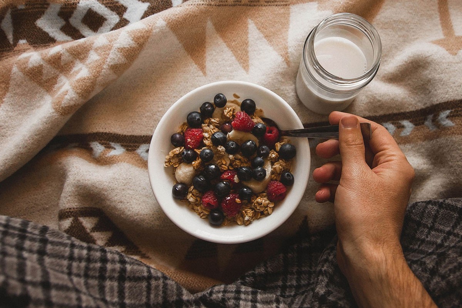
Operator: Tell me how wide the glass jar at pixel 337,62 is.
Robot: 7.2 centimetres
Operator: What is the true length of the banana slice at pixel 260,183, not its size in pixels?
Robot: 3.2 centimetres
Operator: How wide does the white ceramic bowl at pixel 167,176 measure?
Robot: 15.2 centimetres
Operator: Guess how far the banana slice at pixel 260,183 is from the lens.
Robot: 43.7 centimetres
